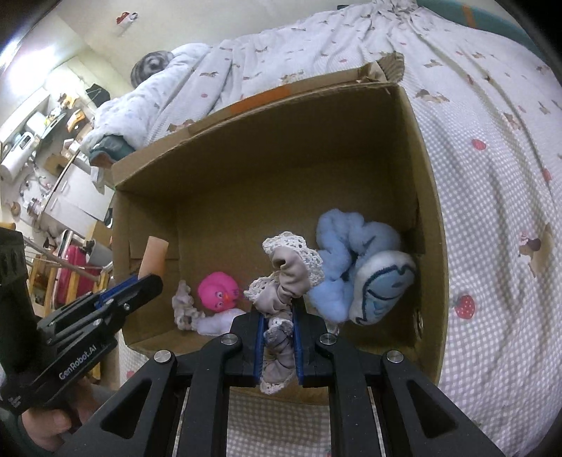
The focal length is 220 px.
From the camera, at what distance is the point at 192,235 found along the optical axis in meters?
0.269

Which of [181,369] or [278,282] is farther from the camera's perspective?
[278,282]

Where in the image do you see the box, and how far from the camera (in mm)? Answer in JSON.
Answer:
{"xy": [425, 169], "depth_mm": 86}

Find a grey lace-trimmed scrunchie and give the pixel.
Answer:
[288, 271]

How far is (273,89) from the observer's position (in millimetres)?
250

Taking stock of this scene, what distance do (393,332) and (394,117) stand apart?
6.73 inches

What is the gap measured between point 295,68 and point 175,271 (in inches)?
21.55

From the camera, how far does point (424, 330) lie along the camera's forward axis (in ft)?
0.358

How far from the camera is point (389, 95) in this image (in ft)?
0.311

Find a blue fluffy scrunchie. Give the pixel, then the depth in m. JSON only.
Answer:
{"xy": [348, 243], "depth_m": 0.164}

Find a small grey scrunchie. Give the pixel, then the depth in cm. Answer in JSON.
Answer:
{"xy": [184, 306], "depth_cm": 23.2}

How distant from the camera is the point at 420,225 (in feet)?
0.372

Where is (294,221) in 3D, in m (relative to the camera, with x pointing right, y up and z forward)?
(0.016, 0.022, 0.215)

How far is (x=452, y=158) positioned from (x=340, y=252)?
192 mm

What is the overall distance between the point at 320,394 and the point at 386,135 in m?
0.194

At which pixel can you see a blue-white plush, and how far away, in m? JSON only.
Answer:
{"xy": [383, 285], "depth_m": 0.125}

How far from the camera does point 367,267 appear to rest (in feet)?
0.430

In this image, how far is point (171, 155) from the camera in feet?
0.507

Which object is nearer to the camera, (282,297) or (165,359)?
(165,359)

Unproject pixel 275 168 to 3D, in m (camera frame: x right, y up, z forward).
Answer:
(-0.003, 0.076, 0.210)

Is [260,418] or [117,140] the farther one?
[117,140]

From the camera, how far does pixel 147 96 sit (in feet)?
1.624
